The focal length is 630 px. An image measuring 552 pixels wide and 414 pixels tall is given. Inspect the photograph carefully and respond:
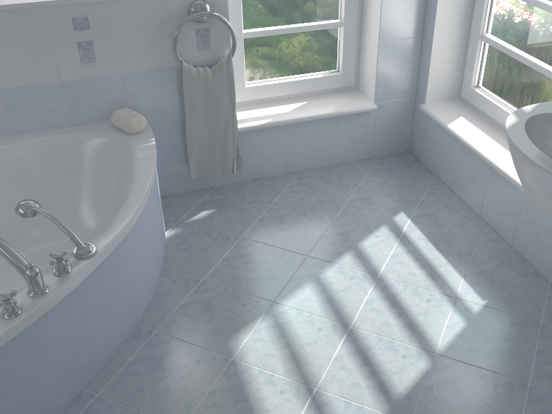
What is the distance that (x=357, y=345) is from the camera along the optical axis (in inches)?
92.2

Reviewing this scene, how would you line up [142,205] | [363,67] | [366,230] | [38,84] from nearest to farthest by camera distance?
[142,205] < [38,84] < [366,230] < [363,67]

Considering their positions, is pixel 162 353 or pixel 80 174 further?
pixel 80 174

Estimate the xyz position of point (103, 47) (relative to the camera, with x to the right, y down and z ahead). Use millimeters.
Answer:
(-737, -685, 2754)

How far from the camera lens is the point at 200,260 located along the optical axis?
9.15 ft

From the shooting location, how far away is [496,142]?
2949 millimetres

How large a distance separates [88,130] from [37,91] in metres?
0.26

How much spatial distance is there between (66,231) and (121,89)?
99cm

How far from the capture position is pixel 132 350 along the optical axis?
2351 millimetres

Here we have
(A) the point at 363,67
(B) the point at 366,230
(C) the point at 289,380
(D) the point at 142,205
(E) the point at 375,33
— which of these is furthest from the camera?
(A) the point at 363,67

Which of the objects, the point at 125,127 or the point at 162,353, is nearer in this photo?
the point at 162,353

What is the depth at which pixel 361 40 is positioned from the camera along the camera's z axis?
3.34 m

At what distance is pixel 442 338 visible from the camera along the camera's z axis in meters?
2.36

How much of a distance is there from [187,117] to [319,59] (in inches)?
32.1

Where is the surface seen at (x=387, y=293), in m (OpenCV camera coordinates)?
(0.46, 0.36, 2.58)

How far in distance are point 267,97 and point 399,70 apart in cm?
70

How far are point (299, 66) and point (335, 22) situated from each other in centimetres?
29

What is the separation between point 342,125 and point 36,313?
6.38 ft

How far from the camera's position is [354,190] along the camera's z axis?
3.24 metres

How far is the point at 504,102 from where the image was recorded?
301cm

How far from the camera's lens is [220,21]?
9.35ft

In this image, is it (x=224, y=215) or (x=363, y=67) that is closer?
(x=224, y=215)

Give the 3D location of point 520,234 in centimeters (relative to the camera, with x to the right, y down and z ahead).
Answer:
(108, 12, 275)
